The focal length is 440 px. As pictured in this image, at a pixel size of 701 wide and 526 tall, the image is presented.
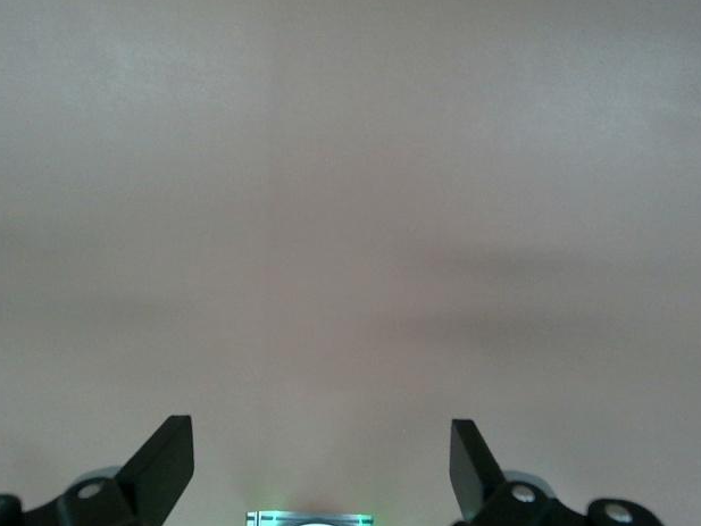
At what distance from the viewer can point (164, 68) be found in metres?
0.503

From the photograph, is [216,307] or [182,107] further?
[216,307]

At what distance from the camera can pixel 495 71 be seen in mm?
514

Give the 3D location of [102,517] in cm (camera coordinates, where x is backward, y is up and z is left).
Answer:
(-9.6, -5.6, 5.4)

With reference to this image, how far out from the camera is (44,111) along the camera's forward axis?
51.1cm

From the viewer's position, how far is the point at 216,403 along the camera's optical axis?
24.12 inches

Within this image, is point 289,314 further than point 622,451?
No

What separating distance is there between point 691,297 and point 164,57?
0.743 m

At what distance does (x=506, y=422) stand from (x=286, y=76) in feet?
1.814

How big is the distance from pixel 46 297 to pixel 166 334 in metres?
0.158

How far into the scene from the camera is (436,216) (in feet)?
1.823

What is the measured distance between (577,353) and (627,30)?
41.3 cm

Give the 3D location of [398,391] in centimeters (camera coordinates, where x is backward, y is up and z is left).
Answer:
(-61.6, -18.1, -6.7)

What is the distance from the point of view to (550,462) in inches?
25.71

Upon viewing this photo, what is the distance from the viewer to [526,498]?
10.0cm

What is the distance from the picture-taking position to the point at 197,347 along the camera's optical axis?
59.1 cm

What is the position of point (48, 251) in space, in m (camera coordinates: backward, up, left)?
(-0.552, 0.014, 0.380)

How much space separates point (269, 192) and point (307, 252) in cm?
8.8

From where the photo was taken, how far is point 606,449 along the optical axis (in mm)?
650

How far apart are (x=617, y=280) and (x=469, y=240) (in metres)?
0.214

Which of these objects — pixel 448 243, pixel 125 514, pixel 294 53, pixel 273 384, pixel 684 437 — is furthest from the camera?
pixel 684 437

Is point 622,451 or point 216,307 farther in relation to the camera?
point 622,451

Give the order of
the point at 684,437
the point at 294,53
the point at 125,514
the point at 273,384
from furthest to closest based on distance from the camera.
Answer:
the point at 684,437, the point at 273,384, the point at 294,53, the point at 125,514
